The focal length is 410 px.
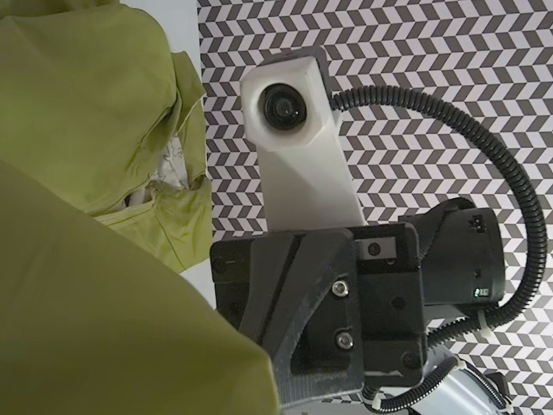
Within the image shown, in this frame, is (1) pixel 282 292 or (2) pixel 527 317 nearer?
(1) pixel 282 292

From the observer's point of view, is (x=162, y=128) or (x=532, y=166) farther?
(x=532, y=166)

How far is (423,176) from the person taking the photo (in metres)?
0.700

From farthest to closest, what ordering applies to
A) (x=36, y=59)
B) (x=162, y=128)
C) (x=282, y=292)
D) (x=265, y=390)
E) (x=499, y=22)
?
(x=499, y=22) → (x=162, y=128) → (x=36, y=59) → (x=282, y=292) → (x=265, y=390)

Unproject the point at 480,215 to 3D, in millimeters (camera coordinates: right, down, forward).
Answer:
(125, 4, 253)

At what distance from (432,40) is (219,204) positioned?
1.448ft

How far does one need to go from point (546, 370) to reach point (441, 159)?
39.5cm

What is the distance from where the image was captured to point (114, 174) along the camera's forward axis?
1.146 feet

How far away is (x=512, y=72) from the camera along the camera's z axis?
2.072ft

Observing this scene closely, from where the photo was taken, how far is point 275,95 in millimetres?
188

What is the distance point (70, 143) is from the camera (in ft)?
0.964

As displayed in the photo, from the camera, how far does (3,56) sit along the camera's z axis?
242 mm

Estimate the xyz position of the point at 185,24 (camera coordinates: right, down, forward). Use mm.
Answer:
(-132, -252, 600)

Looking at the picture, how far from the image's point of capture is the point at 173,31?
56.8 cm

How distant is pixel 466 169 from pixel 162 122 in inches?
19.92

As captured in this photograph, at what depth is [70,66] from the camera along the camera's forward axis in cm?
29.0

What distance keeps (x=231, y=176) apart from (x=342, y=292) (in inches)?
23.48

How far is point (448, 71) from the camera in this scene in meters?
0.651

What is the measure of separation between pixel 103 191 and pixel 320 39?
18.54 inches

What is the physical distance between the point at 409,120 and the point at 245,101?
0.554m

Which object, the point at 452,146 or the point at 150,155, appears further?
the point at 452,146

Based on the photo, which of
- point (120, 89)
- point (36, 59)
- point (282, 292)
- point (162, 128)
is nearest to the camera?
point (282, 292)

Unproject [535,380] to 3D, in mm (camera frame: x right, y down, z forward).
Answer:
(456, 284, 732)
